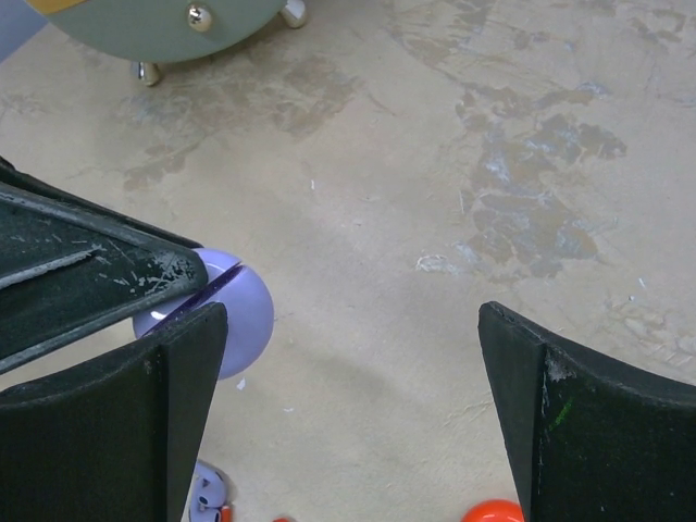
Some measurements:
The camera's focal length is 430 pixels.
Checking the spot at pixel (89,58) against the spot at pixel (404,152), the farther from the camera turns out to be the spot at pixel (89,58).
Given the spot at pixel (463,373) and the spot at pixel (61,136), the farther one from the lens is the spot at pixel (61,136).
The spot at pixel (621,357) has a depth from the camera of 24.8 cm.
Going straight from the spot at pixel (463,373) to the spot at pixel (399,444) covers 5.7 cm.
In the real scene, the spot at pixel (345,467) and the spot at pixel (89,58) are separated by 48.4 cm, point to point.
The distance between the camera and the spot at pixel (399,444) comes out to 25.1 cm.
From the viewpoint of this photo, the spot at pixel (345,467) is 25.1 cm away.
